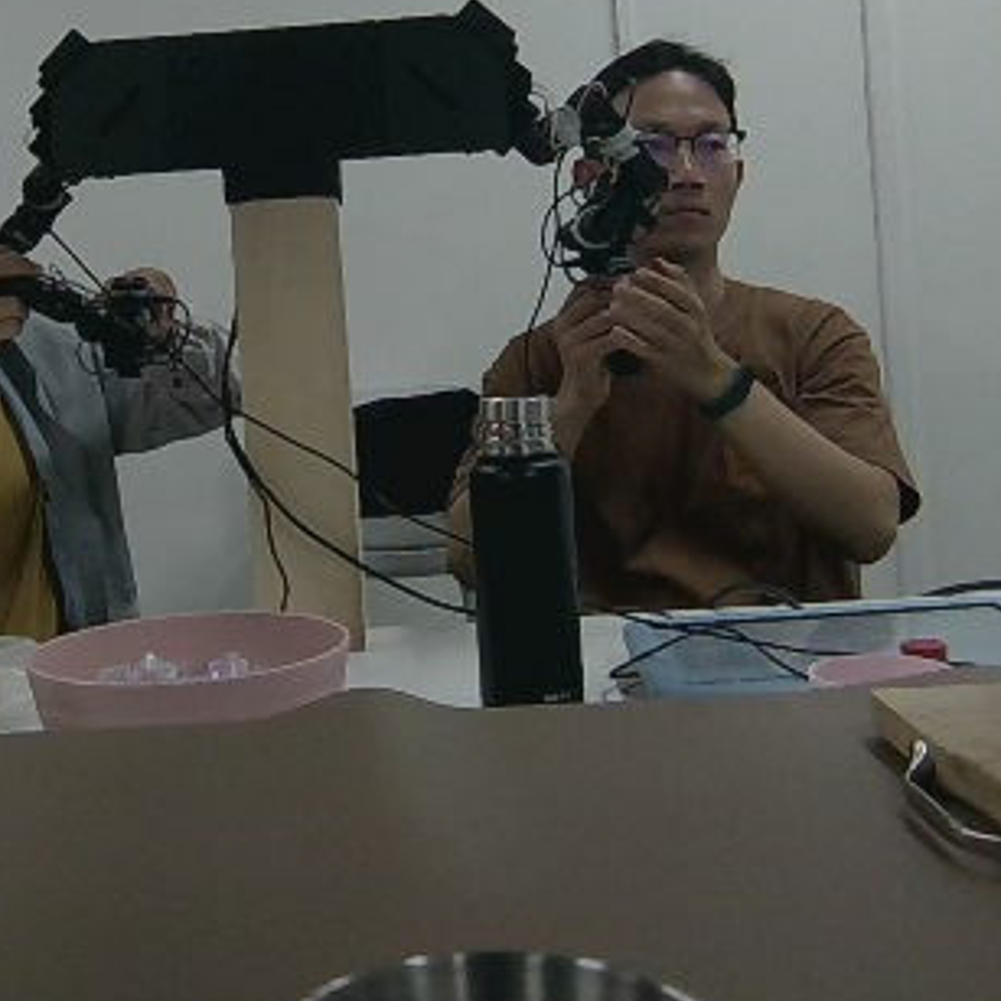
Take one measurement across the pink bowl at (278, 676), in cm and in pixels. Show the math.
Real size ≈ 17.8 cm
Edges: (31, 678), (343, 659)
Size in the image = √((343 − 31)² + (678 − 659)²) = 313 px
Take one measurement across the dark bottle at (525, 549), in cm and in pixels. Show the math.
Real size ≈ 6.5 cm
Edges: (475, 553), (573, 547)
Size in the image = √((573 − 475)² + (553 − 547)²) = 98 px
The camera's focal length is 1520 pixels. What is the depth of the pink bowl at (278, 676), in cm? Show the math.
Distance = focal length × real size ÷ size in the image = 1520 × 17.8 ÷ 313 = 86.4 cm
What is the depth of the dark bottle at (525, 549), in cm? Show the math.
Distance = focal length × real size ÷ size in the image = 1520 × 6.5 ÷ 98 = 100.8 cm
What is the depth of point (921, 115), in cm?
257.5
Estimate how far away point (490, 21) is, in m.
1.30
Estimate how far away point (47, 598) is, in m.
1.63
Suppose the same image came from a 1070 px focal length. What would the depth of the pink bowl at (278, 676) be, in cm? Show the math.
Distance = focal length × real size ÷ size in the image = 1070 × 17.8 ÷ 313 = 60.8 cm
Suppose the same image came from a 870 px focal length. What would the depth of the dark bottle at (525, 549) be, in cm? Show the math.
Distance = focal length × real size ÷ size in the image = 870 × 6.5 ÷ 98 = 57.7 cm
